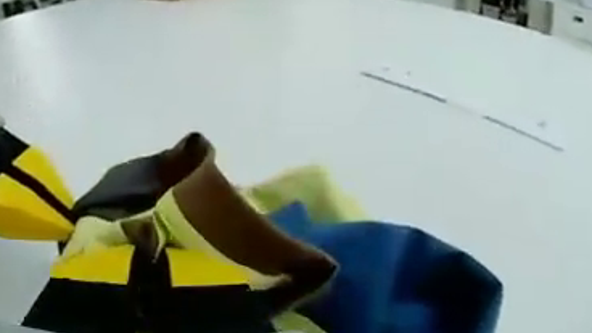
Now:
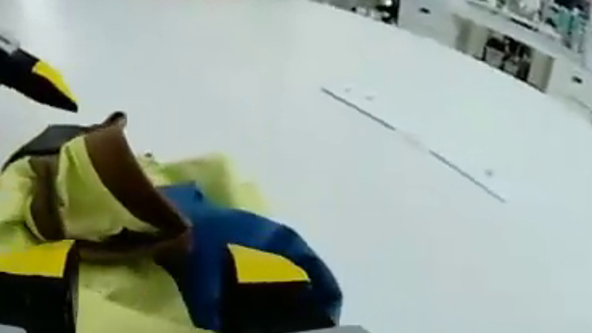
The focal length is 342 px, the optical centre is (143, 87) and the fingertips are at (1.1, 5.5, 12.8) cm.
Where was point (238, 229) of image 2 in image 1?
[366, 244]
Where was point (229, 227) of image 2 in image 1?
[355, 245]
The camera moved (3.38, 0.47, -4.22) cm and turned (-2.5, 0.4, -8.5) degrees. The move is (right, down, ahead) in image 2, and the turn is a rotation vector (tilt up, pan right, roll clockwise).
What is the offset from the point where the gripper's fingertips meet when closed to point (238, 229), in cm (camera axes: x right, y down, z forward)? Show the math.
Match in image 1: (366, 244)
Lens distortion: too large to triangulate
Depth ≈ 14.6 cm
Right of the camera ≈ 4.5 cm
Down from the camera ≈ 6.6 cm
Offset = (right, down, depth) - fingertips = (4.5, 6.6, 14.6) - (1.1, 5.5, 12.8) = (3.4, 1.1, 1.8) cm
Is that point where the fingertips would close? no
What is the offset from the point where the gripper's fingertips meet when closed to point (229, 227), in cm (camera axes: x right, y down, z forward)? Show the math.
Match in image 1: (355, 245)
Lens distortion: too large to triangulate
Depth ≈ 14.6 cm
Right of the camera ≈ 4.0 cm
Down from the camera ≈ 6.5 cm
Offset = (right, down, depth) - fingertips = (4.0, 6.5, 14.6) - (1.1, 5.5, 12.8) = (2.9, 1.0, 1.8) cm
Is that point where the fingertips would close? no
